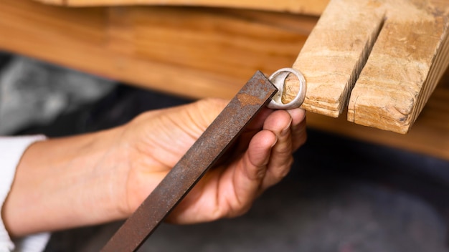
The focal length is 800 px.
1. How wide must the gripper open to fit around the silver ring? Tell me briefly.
Width-wise, the silver ring comes in at 2.1 cm.
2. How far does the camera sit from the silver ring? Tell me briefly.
From the viewpoint of this photo, the silver ring is 42.4 cm away.
